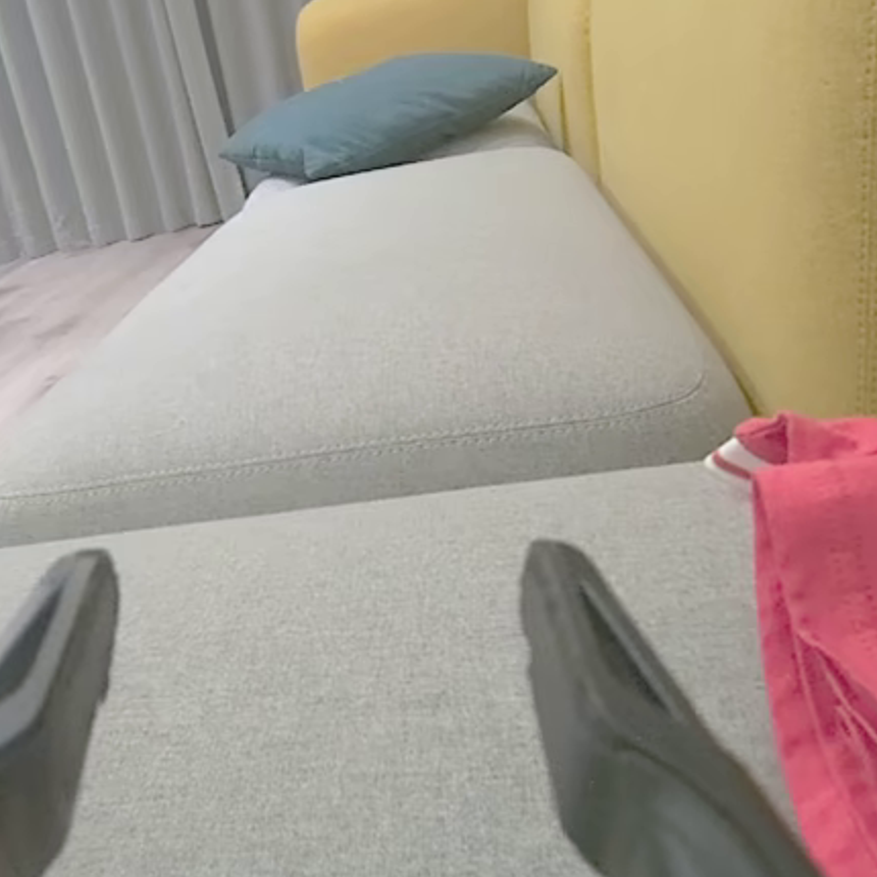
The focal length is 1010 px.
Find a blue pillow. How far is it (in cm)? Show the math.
Location: (372, 119)
Endpoints: (243, 168), (534, 61)
Size in pixels = √((534 - 243)² + (168 - 61)²) = 310 px
Real size ≈ 53.6 cm
Depth = focal length · real size / size in pixels = 1010 · 53.6 / 310 = 174.6 cm
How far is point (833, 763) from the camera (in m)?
0.21
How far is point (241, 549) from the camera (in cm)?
44.6
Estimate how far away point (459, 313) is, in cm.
75.9
